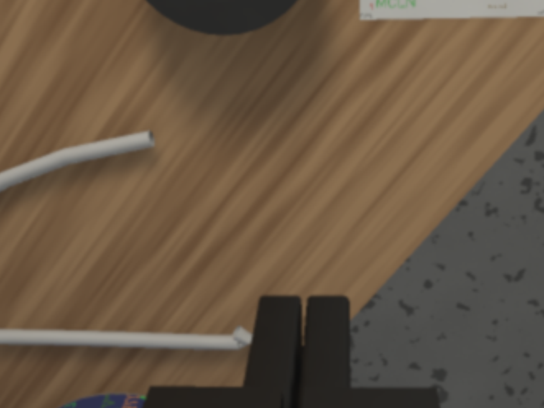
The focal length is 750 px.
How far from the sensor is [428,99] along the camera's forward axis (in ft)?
0.73

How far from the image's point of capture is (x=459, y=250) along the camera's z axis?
0.809ft

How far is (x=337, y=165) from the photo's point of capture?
0.770 ft

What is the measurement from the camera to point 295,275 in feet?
0.83

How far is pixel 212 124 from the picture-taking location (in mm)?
231

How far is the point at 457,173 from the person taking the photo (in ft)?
0.77

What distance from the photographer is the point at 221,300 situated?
26.1 cm

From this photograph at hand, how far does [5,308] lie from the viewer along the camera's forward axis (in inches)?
10.53
